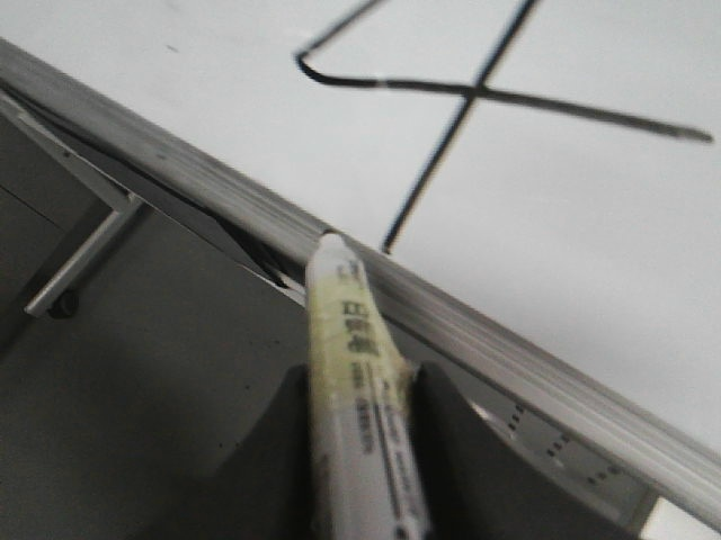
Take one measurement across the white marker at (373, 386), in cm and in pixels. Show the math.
Physical span ≈ 1.8 cm
Endpoints: (311, 392), (408, 384)
Apparent span = √((408 − 311)² + (392 − 384)²) = 97 px
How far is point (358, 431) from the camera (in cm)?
8.6
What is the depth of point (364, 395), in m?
0.09
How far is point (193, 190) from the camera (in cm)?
23.0
